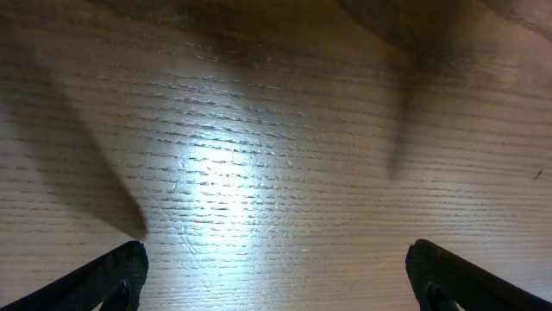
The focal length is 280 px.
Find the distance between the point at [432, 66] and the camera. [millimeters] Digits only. 88
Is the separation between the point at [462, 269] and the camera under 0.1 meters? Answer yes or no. Yes.
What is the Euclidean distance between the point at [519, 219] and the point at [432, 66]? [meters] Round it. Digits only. 0.12
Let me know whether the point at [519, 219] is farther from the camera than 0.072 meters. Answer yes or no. Yes.
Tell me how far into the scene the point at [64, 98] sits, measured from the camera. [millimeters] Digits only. 71
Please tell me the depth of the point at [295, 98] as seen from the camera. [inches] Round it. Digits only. 3
